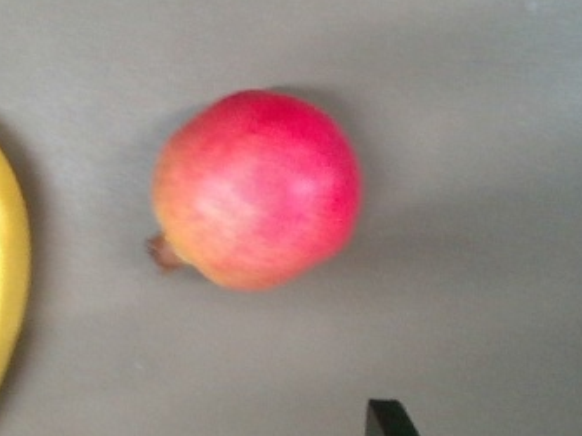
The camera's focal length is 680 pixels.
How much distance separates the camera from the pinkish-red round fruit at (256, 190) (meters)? 0.227 m
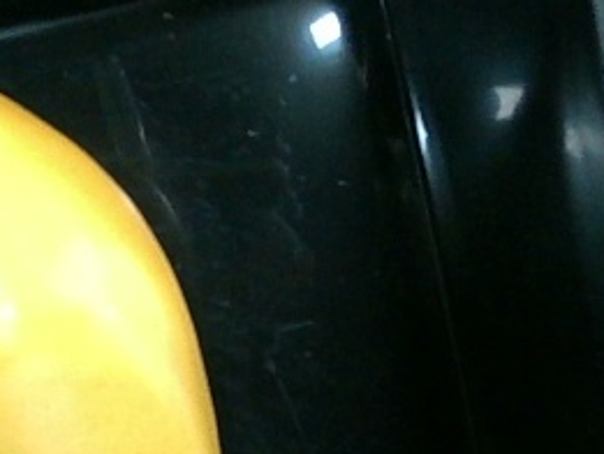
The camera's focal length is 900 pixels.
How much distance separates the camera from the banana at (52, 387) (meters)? 0.126 m
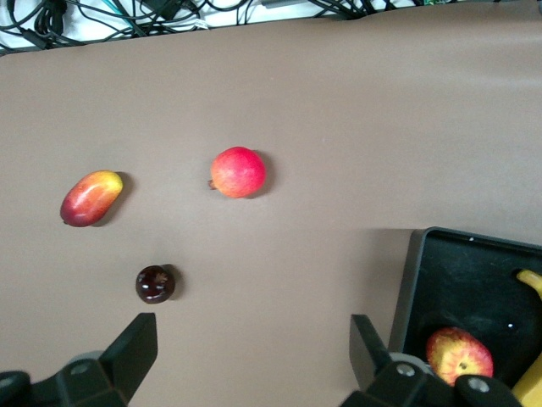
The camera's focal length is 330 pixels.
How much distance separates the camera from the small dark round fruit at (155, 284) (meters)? 0.508 m
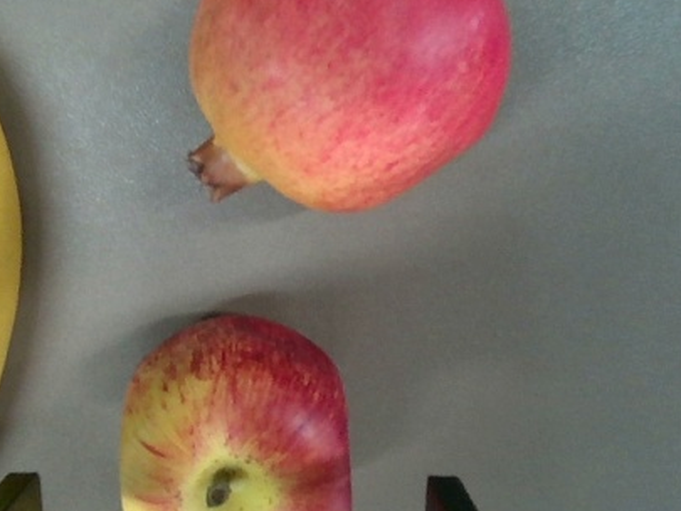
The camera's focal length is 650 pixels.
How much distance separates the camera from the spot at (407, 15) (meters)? 0.133 m
